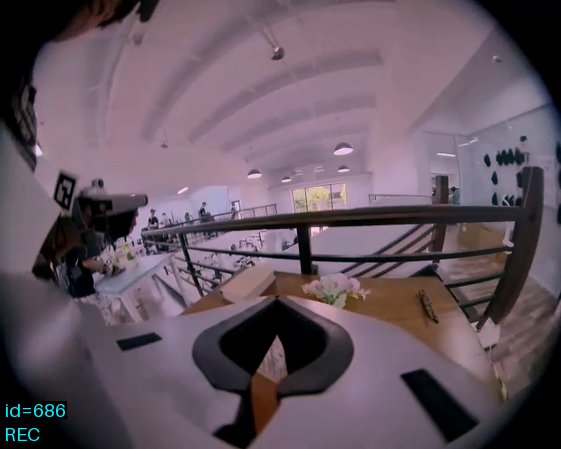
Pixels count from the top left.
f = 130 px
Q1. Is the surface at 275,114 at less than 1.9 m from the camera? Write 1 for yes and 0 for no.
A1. 0

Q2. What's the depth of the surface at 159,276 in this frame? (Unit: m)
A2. 2.10 m from the camera.

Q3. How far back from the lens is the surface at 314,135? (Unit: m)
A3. Maybe 4.29 m.

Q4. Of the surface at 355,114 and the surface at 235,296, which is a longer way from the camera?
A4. The surface at 355,114 is more distant.

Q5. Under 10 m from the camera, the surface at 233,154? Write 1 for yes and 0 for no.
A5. 1

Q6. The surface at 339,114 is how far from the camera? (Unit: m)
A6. Around 3.19 m.

